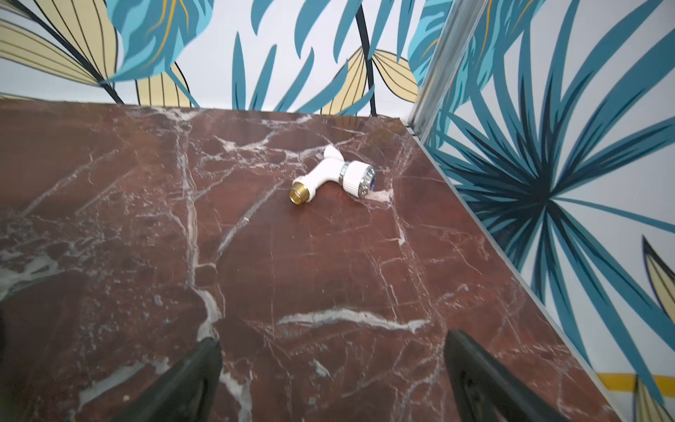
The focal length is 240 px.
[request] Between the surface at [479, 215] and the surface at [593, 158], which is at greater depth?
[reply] the surface at [479, 215]
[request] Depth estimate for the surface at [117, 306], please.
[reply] 18.0 centimeters
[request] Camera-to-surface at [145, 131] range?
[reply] 31.4 centimeters
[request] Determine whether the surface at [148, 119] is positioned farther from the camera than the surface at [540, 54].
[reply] yes
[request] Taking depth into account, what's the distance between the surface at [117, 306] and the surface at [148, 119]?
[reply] 25.9 centimeters
